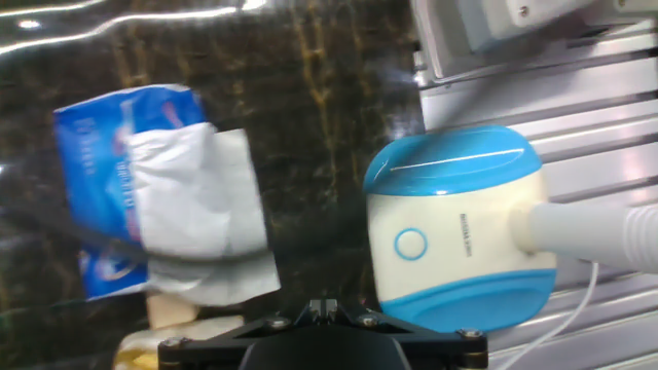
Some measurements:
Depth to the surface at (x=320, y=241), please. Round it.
0.40 metres
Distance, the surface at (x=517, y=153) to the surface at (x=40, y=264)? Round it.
0.40 metres
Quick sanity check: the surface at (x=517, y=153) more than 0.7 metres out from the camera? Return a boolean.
false
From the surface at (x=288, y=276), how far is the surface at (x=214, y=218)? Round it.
0.09 metres
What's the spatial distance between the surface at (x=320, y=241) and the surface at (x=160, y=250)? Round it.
0.13 metres
